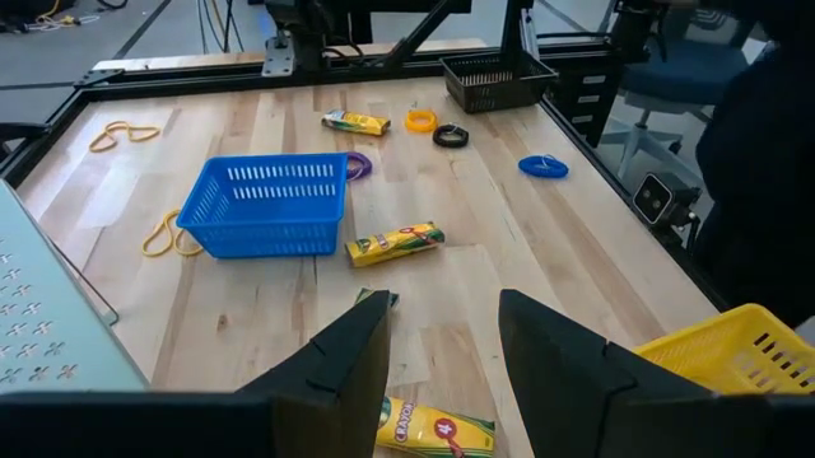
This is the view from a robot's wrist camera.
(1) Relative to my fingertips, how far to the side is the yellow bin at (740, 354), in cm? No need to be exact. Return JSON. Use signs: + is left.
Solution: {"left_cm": -25}
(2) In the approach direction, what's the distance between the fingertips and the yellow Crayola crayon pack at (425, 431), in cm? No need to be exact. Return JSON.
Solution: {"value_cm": 12}
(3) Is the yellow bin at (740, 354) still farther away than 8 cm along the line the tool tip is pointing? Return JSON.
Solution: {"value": true}
